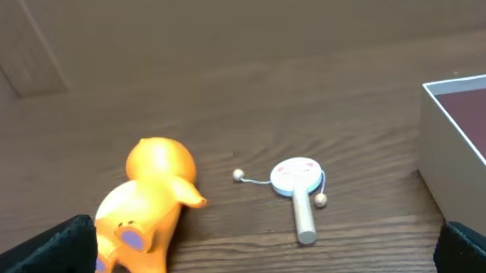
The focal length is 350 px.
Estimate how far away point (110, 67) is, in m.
0.621
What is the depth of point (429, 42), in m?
0.556
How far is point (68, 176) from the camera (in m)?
0.424
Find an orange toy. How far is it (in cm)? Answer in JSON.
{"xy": [139, 210], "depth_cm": 24.7}
